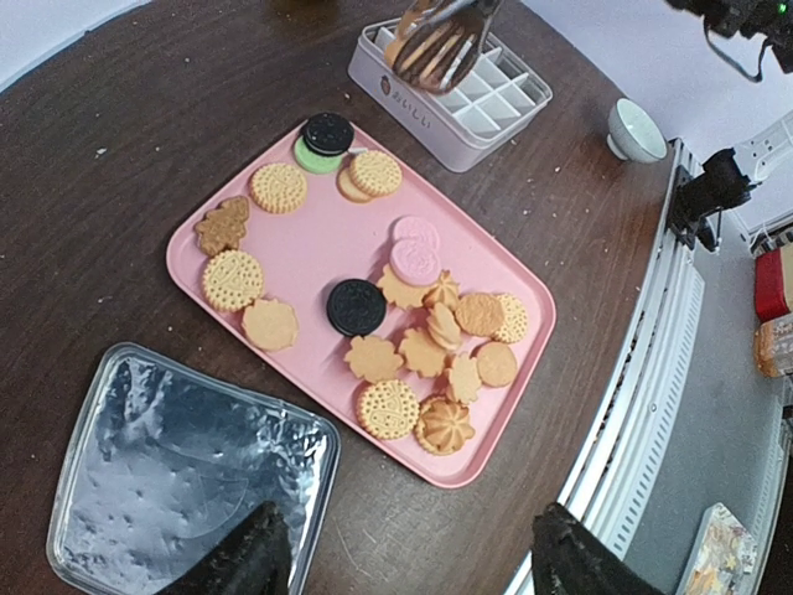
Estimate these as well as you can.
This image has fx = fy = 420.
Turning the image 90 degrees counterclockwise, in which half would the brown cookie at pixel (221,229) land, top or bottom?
bottom
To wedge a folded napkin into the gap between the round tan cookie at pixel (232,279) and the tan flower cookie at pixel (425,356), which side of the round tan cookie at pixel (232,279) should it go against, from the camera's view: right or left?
right
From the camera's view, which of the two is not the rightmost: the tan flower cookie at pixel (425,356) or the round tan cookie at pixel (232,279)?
the round tan cookie
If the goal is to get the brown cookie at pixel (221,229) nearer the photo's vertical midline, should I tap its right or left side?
left
